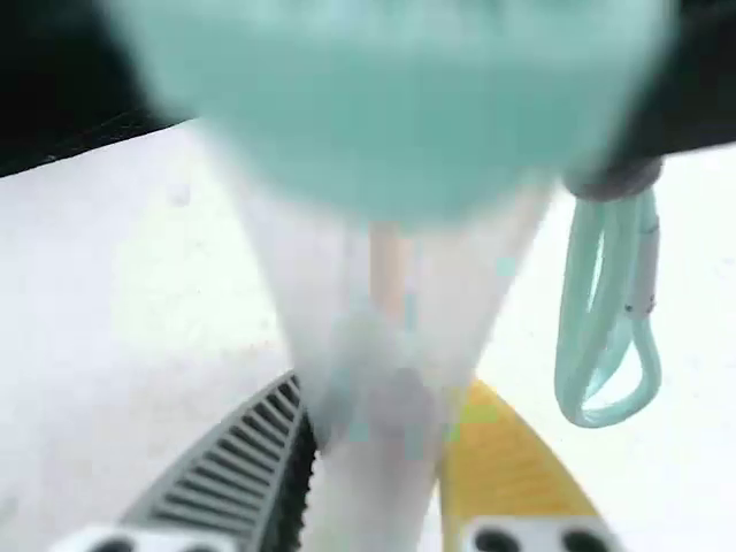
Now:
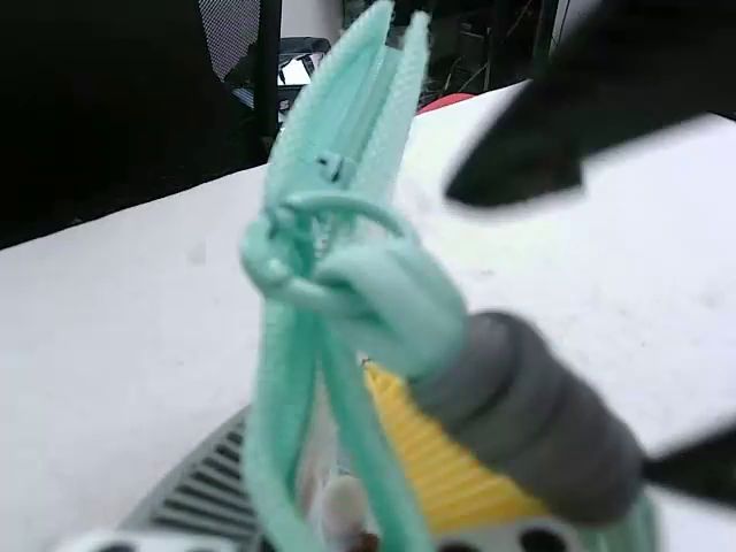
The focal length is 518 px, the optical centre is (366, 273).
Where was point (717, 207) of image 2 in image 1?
out of view
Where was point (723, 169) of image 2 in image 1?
out of view
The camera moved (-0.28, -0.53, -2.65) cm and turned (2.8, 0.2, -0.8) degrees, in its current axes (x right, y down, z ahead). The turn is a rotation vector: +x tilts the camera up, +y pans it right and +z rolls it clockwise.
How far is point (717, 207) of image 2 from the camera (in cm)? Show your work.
Same point in image 1: out of view, so can't triangulate
Depth by eye: about 41.9 cm
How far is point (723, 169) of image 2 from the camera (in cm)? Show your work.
Same point in image 1: out of view, so can't triangulate
Depth by eye: about 46.0 cm
